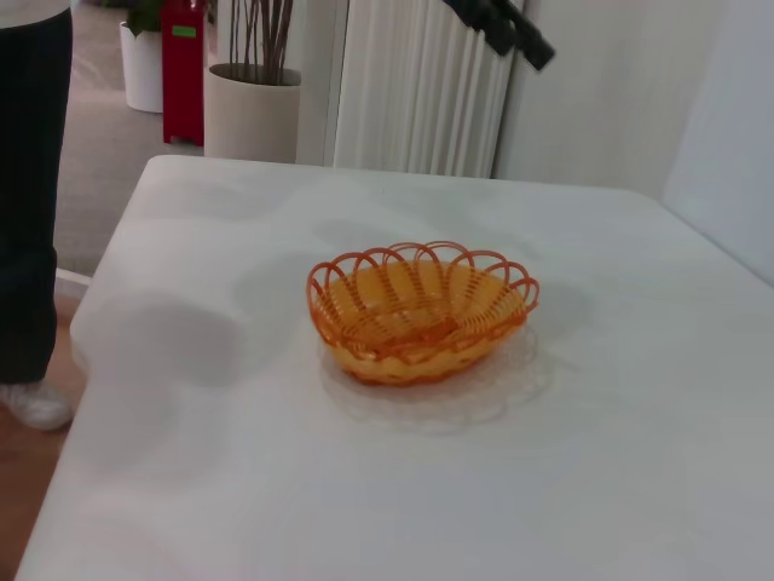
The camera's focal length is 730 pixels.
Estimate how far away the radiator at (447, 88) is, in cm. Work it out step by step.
Physical size ~ 37.9 cm
Edge pixels: (342, 79), (506, 94)
Size in pixels = sqrt((506 - 342)**2 + (94 - 79)**2) = 165 px
Distance = focal length * physical size / size in pixels = 730 * 37.9 / 165 = 167.7 cm
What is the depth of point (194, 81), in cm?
260.9
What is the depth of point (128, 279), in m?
0.55
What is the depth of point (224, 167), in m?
0.81
